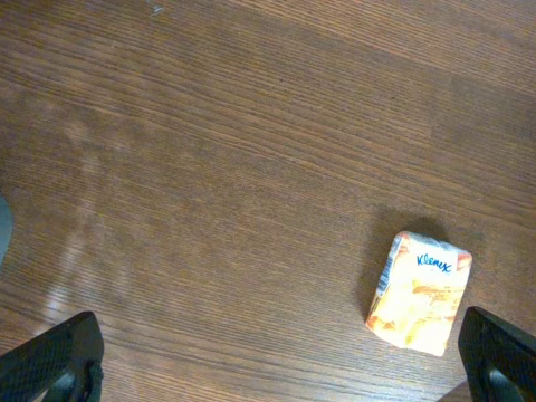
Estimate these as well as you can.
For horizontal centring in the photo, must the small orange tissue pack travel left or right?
left

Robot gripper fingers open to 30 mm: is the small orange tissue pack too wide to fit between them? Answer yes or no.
yes

